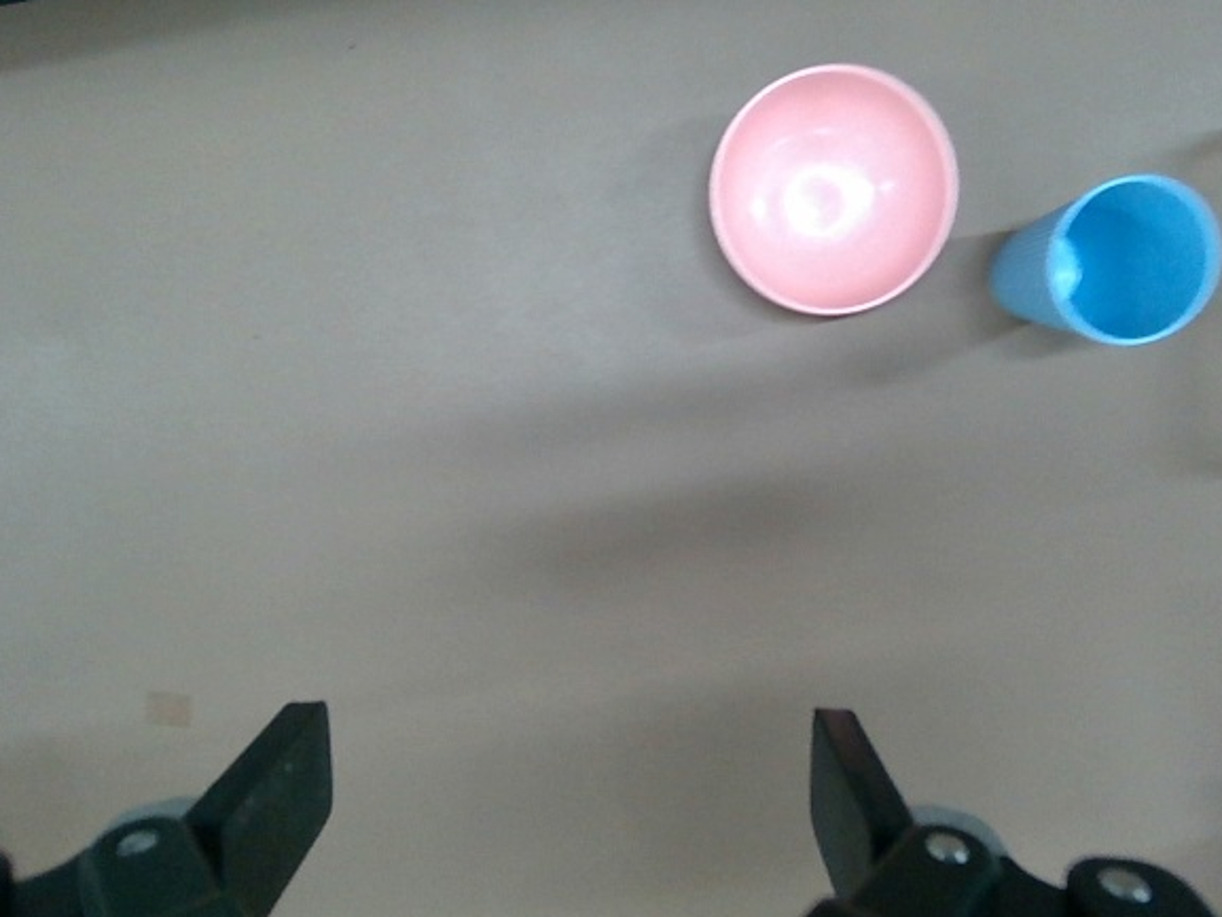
the bowl breadth	137 mm
the bowl depth from viewpoint	492 mm
